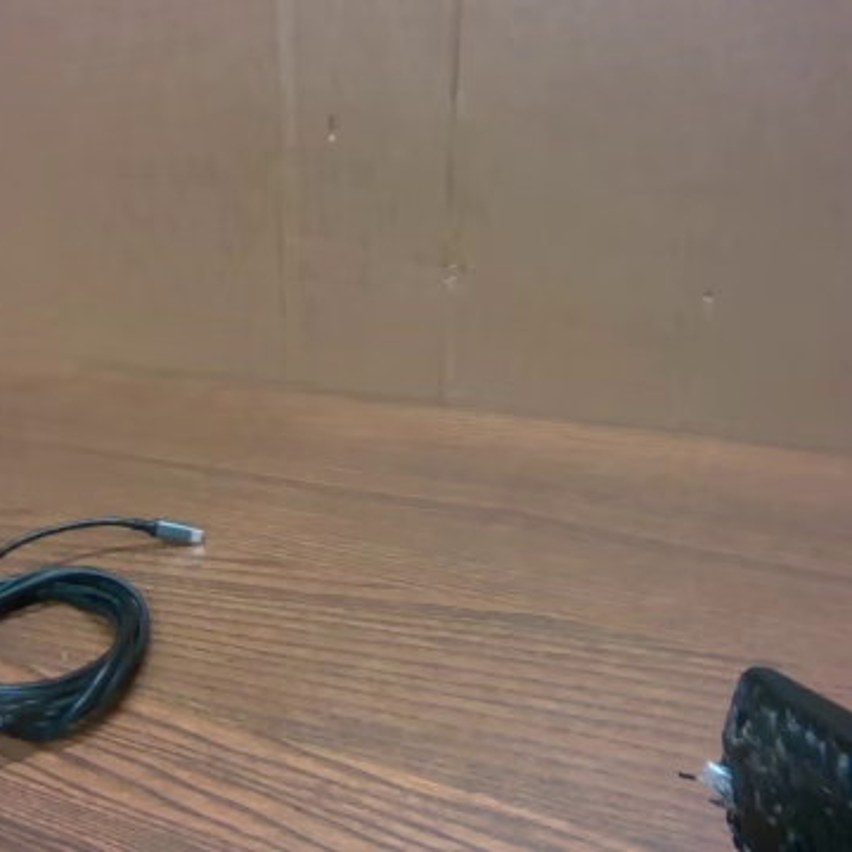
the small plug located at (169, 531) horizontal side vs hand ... left
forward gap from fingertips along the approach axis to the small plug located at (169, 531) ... 32.8 cm
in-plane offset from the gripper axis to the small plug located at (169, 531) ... 11.6 cm left, 18.5 cm down
